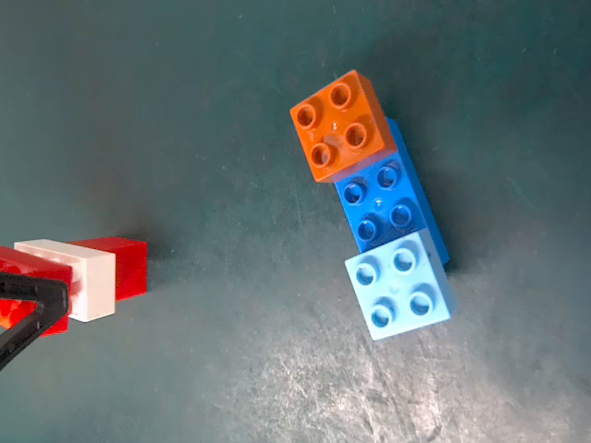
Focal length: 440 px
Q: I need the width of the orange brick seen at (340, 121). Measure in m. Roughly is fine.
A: ~0.03 metres
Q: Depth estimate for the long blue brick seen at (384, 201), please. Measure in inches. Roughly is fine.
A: ~8 inches
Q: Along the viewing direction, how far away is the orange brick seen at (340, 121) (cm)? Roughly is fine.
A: ~18 centimetres
